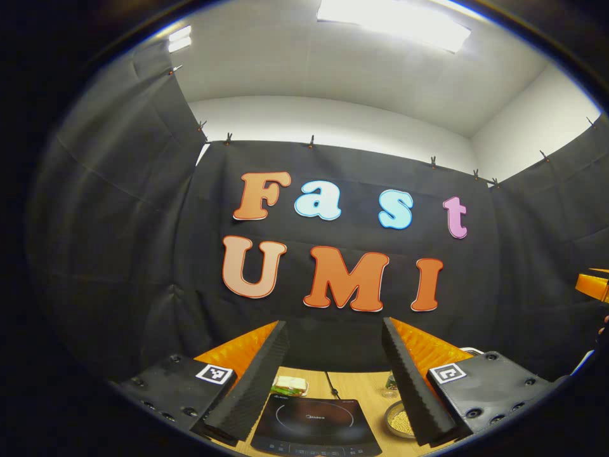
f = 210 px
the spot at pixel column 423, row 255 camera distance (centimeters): 93.4
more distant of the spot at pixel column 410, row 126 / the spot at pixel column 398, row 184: spot at pixel column 410, row 126
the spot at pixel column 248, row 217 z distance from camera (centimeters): 111.0
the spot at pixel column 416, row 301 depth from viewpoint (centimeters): 84.9
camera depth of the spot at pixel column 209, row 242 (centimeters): 104.8
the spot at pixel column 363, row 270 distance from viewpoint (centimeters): 93.4
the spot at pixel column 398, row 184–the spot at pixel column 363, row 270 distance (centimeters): 68.2
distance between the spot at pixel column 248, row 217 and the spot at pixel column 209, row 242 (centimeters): 28.2
